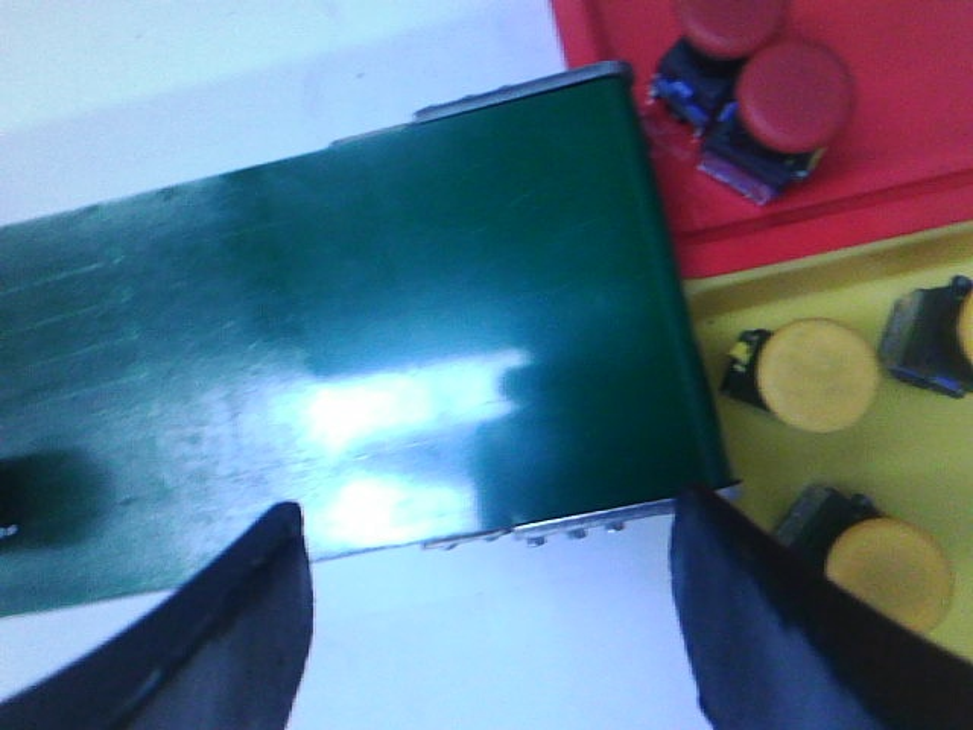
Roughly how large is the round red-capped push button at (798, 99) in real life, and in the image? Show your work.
Actual size: about 3.7 cm
Endpoints: (754, 55), (834, 135)
Size in pixels = sqrt((834 - 754)^2 + (135 - 55)^2) = 113 px
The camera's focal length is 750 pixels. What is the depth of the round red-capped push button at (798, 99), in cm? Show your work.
Distance from the camera = focal length * actual size / size in pixels = 750 * 3.7 / 113 = 24.6 cm
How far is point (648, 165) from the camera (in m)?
0.27
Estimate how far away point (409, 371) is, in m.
0.27
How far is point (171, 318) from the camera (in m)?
0.28
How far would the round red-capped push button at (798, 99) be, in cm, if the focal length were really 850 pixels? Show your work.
Distance from the camera = focal length * actual size / size in pixels = 850 * 3.7 / 113 = 27.8 cm
